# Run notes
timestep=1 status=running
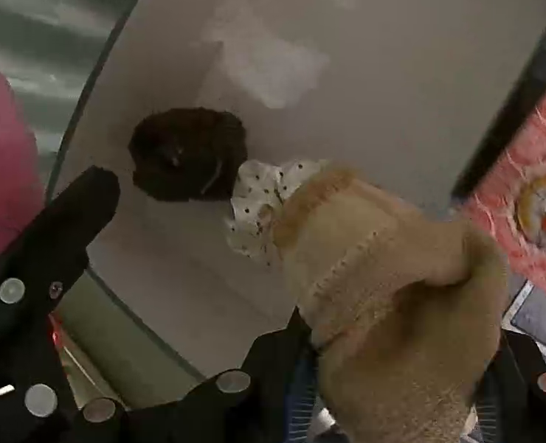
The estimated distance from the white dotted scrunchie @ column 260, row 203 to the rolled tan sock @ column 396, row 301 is 15.7 centimetres.
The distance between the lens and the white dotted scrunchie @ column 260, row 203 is 24.2 centimetres.
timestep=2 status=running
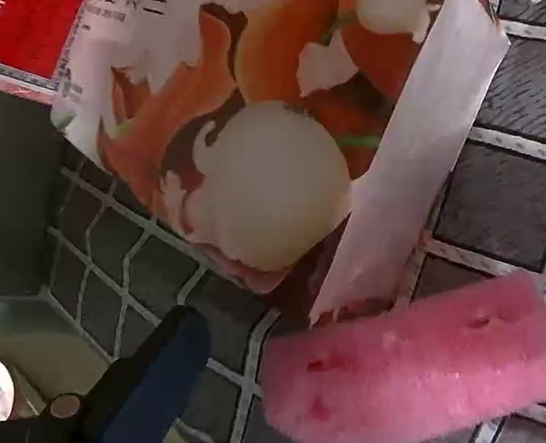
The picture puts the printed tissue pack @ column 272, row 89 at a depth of 9.7 centimetres.
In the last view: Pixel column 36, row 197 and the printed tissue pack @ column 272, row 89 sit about 18.7 centimetres from each other.
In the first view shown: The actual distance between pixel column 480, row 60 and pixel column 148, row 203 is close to 25.3 centimetres.
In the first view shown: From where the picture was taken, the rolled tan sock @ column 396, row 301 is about 9.1 centimetres away.
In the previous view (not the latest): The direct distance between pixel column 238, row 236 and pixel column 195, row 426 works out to 18.1 centimetres.
